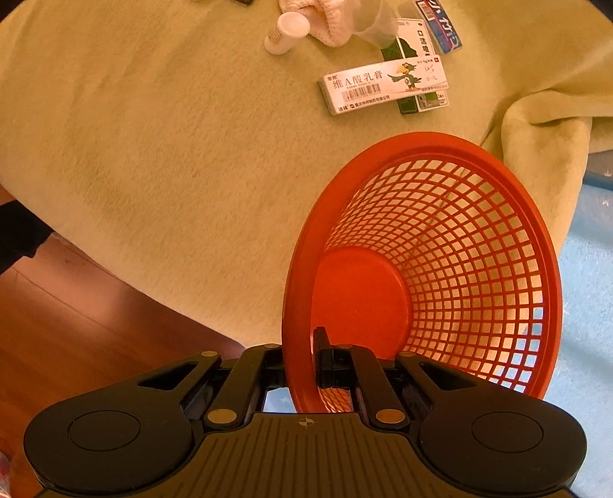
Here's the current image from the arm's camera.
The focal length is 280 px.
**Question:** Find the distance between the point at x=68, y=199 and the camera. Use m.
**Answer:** 0.178 m

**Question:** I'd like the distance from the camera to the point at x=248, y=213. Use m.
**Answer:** 0.246 m

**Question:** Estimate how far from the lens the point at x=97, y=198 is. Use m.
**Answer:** 0.190 m

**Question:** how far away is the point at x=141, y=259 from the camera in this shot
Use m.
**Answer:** 0.220 m

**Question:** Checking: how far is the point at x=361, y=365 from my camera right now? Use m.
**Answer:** 0.075 m

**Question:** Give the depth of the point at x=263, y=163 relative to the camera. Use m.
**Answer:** 0.238 m

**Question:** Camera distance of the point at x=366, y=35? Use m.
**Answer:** 0.191 m

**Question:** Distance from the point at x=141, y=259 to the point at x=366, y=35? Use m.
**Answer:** 0.284 m

